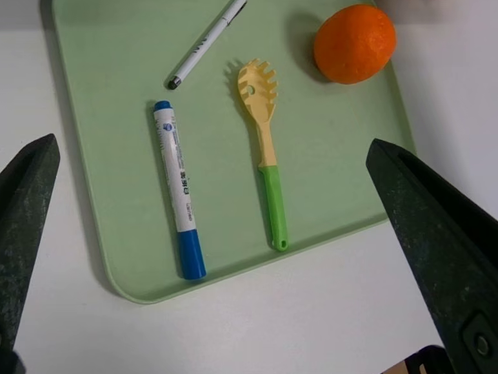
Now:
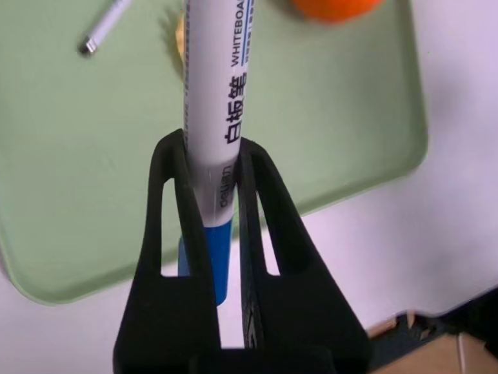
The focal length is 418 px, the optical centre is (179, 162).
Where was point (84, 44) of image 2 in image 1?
[172, 81]
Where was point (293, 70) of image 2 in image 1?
[320, 118]
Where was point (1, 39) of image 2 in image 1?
[110, 70]
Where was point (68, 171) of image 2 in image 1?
[155, 181]
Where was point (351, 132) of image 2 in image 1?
[368, 172]
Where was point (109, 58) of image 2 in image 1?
[189, 93]
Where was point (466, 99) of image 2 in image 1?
[445, 155]
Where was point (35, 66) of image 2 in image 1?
[134, 93]
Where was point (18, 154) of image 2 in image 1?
[117, 162]
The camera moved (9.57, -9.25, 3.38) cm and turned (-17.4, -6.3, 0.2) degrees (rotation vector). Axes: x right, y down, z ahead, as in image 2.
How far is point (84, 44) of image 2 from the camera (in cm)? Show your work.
Same point in image 1: (172, 81)
Lens distortion: small
Without the rotation = (172, 81) rotated by (17.4, 6.3, -0.2) degrees = (220, -65)
Parallax in x = 220 - 84 = 136 px
Pixels from centre = 220 - 179 = 41 px
Depth = (focal length * move right - pixels from centre * move ahead) / parallax = (418 * 9.57 - 41 * 3.38) / 136 = (4000.26 - 138.58) / 136 = 3861.68 / 136 = 28.4 cm
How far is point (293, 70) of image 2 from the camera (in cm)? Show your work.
Same point in image 1: (320, 118)
Lens distortion: small
Without the rotation = (320, 118) rotated by (17.4, 6.3, -0.2) degrees = (388, -25)
Parallax in x = 388 - 293 = 95 px
Pixels from centre = 388 - 179 = 209 px
Depth = (focal length * move right - pixels from centre * move ahead) / parallax = (418 * 9.57 - 209 * 3.38) / 95 = (4000.26 - 706.42) / 95 = 3293.84 / 95 = 34.7 cm
